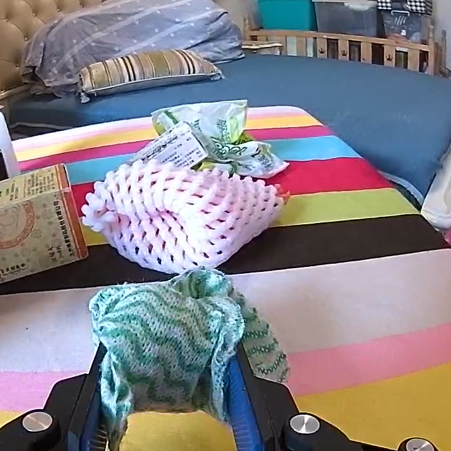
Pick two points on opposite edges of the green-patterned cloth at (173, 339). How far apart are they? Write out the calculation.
Physical span ≈ 4.1 cm
Edges: (154, 283), (197, 410)
Apparent span = sqrt((197 - 154)^2 + (410 - 283)^2) = 134 px
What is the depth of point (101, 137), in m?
0.469
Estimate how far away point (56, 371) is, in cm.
17.3
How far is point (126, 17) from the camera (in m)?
1.707
